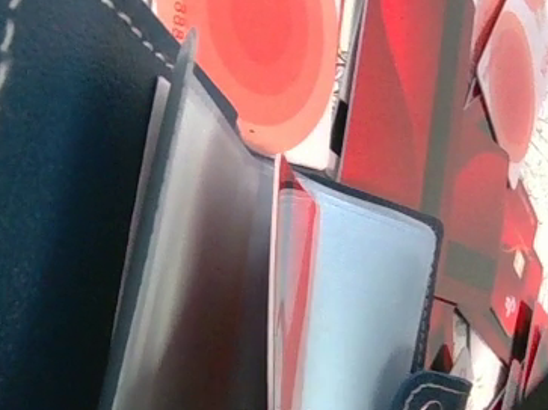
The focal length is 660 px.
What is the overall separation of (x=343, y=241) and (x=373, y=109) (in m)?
0.038

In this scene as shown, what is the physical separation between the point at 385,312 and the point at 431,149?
0.057 m

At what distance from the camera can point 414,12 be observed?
0.591ft

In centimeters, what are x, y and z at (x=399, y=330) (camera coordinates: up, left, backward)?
(-3.0, -3.0, -15.7)

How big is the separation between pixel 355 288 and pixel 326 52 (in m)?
0.054

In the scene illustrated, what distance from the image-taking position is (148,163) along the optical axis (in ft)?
0.318

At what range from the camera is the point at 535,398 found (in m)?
0.156

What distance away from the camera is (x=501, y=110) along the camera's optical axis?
23.6cm

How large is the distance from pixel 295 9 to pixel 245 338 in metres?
0.069

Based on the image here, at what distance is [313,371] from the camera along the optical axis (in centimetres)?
13.8

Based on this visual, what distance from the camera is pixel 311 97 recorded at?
0.470 feet

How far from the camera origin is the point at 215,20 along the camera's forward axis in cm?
11.9

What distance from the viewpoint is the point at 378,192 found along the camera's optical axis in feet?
0.543

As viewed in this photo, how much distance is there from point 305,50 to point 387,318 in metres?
0.064

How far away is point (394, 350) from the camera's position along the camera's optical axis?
0.156m

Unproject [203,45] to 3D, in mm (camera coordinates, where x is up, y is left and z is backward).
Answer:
(28, 13, -116)

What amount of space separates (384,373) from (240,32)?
0.084 meters

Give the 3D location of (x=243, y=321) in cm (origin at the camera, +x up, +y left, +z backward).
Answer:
(-2.1, 0.6, -11.9)
